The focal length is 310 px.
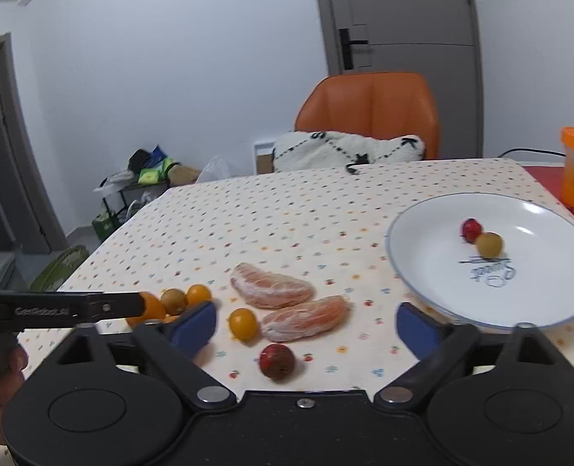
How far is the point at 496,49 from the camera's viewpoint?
1.086m

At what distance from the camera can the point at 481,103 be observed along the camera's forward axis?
1.405 m

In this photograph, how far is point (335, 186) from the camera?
1.594 ft

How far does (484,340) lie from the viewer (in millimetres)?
73

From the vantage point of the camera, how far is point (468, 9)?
3.817 ft

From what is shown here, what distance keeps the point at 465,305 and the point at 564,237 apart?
138 millimetres

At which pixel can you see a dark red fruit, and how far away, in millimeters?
(277, 361), 197 millimeters

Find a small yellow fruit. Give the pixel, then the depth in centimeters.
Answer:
(242, 323), 23.8 centimeters

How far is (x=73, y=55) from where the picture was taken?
162.9 centimetres

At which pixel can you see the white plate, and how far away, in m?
(422, 255), 0.279 m

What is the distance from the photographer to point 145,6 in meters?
1.434

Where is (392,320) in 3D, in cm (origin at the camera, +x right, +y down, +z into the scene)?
(8.3, 7.0, 23.1)

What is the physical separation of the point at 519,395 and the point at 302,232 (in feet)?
1.106

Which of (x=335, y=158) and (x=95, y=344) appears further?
(x=335, y=158)

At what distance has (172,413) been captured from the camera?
0.049 meters

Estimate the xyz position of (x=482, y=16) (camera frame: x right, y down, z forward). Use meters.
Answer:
(1.013, -1.151, 1.108)

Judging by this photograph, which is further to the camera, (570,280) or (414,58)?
(414,58)

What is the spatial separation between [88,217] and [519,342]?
2.895 m

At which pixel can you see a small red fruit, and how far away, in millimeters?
(472, 229), 276 millimeters

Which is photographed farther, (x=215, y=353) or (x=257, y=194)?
(x=257, y=194)

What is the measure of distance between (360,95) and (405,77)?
0.161 m
